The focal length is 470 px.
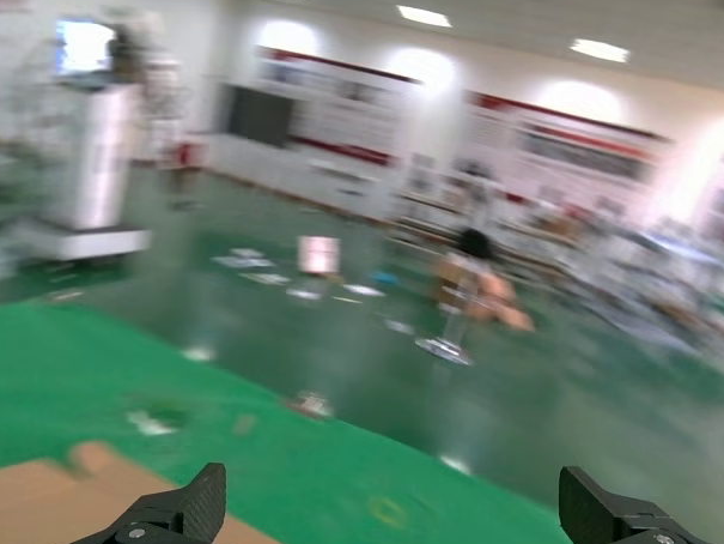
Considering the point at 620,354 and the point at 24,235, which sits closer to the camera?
the point at 24,235

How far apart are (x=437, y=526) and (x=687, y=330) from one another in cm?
509.2

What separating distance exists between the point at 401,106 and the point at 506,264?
6.663ft

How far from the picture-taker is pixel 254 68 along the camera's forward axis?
5343mm

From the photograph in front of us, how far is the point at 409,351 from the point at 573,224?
269.2 cm

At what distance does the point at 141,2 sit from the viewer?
505.8 centimetres

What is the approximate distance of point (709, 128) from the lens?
14.242ft

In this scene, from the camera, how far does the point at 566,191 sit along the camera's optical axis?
4754mm

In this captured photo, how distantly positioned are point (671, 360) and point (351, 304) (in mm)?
2925

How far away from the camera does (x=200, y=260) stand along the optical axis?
3702 millimetres

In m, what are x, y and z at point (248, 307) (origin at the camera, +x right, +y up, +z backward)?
(-0.748, -0.233, -3.094)

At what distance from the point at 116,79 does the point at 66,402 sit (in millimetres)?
2614

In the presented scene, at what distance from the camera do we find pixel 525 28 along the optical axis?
14.383 ft

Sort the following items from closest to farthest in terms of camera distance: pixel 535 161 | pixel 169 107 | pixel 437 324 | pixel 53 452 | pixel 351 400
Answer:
pixel 53 452 < pixel 351 400 < pixel 169 107 < pixel 437 324 < pixel 535 161

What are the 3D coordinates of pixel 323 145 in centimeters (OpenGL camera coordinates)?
(-43.1, 142.2, -529.9)

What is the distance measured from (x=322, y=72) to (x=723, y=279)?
15.075 ft

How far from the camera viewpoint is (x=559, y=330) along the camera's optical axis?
13.847 ft

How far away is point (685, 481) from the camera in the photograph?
7.693 ft

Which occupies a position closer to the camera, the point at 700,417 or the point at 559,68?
the point at 700,417

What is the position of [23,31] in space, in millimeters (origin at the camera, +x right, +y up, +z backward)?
(-3091, 2191, -4274)

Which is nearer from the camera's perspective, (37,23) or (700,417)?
(700,417)

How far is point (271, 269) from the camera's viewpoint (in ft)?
12.989

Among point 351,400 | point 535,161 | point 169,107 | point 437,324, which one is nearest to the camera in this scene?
point 351,400
